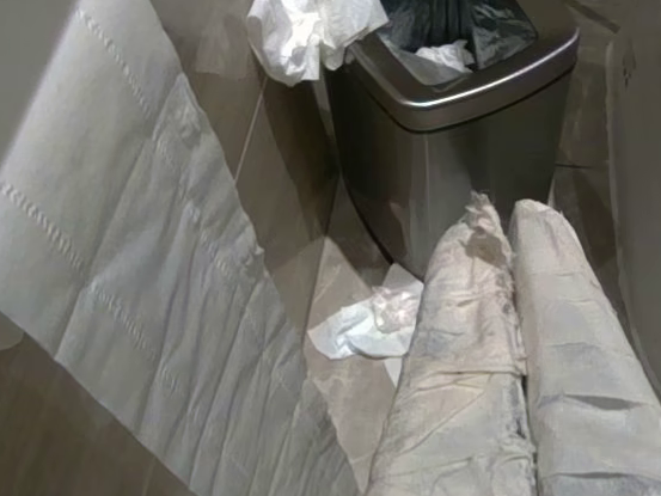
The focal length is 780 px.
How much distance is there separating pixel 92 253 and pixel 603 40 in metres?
0.918

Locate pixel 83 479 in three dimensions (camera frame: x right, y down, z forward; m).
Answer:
(-0.127, 0.121, 0.418)

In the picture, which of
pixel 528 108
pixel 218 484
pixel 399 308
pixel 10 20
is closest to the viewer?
pixel 10 20

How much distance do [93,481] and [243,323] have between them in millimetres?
161

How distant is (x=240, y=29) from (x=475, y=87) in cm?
17.8

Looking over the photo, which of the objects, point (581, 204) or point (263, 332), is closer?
point (263, 332)

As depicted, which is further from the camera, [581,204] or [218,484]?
[581,204]

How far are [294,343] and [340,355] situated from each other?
1.376ft

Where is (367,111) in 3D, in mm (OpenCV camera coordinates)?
(32, -112, 647)

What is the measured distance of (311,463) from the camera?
1.545 ft

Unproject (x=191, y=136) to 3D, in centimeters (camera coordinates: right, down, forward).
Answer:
(-4.5, -3.6, 26.6)

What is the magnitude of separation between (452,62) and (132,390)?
609 mm

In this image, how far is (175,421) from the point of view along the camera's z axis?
27.9 centimetres

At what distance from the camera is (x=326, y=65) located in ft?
2.152

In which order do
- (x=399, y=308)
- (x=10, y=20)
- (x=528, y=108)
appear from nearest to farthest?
(x=10, y=20) → (x=528, y=108) → (x=399, y=308)

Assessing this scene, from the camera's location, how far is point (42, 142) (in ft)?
0.638

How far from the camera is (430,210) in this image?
28.09 inches

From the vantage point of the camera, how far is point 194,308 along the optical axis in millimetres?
286

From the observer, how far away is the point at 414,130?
0.609m

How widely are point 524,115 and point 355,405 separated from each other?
34.2 centimetres

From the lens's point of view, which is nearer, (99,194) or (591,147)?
(99,194)

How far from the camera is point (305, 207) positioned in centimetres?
80.0

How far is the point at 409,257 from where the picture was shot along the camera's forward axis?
2.596ft
